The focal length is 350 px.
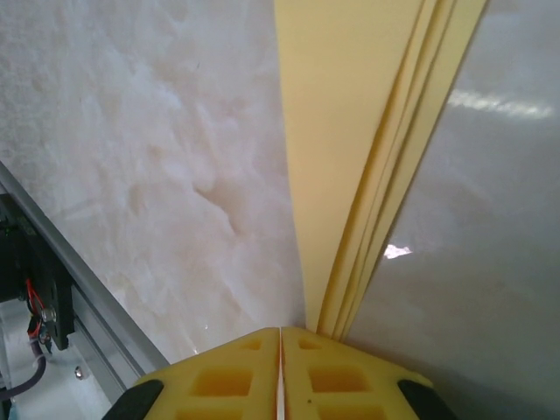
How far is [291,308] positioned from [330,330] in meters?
0.013

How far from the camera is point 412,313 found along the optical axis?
0.223ft

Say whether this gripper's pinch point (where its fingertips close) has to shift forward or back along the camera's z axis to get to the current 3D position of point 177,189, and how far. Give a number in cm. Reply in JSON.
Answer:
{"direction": "forward", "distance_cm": 2.8}

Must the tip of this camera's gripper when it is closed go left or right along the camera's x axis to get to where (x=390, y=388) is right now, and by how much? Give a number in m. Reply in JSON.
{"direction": "right", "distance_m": 0.019}

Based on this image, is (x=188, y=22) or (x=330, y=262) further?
(x=188, y=22)

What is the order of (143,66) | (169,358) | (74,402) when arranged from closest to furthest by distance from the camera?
(143,66) < (169,358) < (74,402)

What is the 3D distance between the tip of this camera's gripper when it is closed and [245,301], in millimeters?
18

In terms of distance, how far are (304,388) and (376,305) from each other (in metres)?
0.024

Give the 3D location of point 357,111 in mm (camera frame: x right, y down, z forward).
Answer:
(15, -21, 69)

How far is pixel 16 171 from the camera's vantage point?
0.986ft

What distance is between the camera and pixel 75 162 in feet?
0.625

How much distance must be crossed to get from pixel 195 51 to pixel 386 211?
7.5 cm

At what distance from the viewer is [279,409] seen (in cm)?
8.7

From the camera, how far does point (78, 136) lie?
0.594 feet

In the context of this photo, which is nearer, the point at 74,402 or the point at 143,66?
the point at 143,66

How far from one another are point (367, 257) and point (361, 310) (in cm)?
1.3

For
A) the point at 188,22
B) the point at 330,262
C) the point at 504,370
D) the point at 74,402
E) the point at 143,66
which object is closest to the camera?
the point at 504,370

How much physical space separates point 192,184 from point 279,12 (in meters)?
0.058

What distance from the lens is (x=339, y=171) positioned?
0.242 feet

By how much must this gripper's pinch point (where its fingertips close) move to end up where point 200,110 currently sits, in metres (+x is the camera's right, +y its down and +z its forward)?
(-0.025, -0.067, 0.012)

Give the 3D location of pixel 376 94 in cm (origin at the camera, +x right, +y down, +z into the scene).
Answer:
(1.9, -2.3, 6.6)

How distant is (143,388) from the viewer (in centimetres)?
6.0

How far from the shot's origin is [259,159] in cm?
9.1

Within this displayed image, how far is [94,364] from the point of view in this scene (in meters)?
0.221

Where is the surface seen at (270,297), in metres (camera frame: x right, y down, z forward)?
(-0.003, 0.023, 0.096)

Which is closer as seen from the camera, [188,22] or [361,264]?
[361,264]
